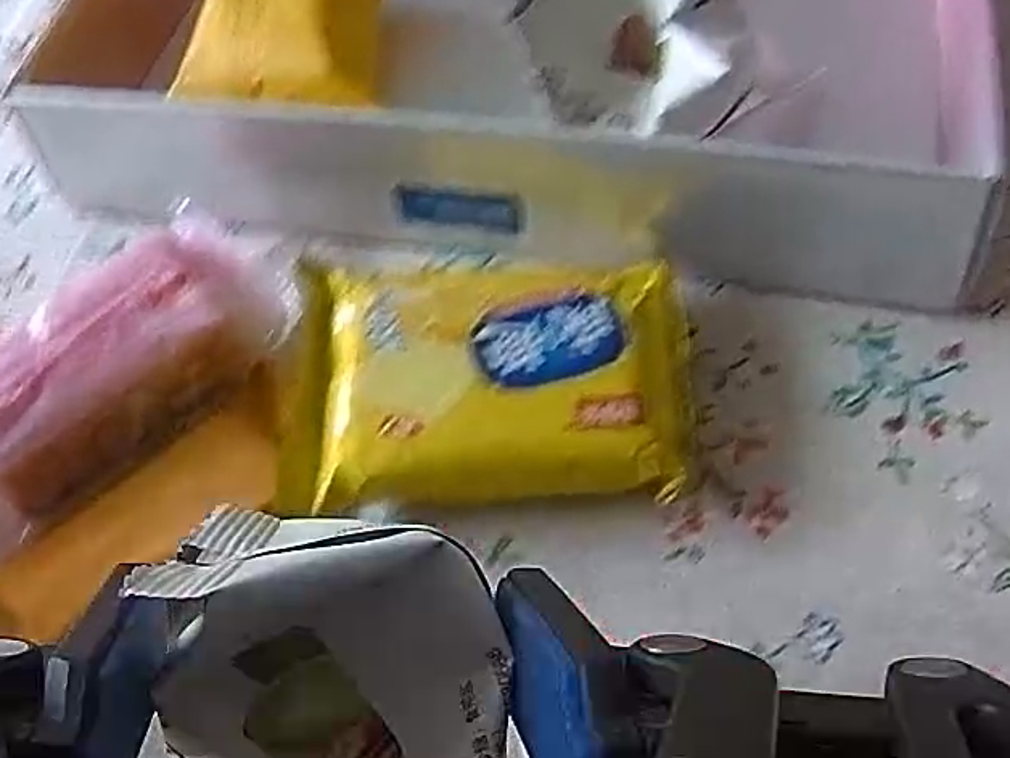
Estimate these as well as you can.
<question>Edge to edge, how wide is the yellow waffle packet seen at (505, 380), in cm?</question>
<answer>5.3</answer>
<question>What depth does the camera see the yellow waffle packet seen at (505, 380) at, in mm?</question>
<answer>248</answer>
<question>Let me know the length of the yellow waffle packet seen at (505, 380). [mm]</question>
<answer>87</answer>
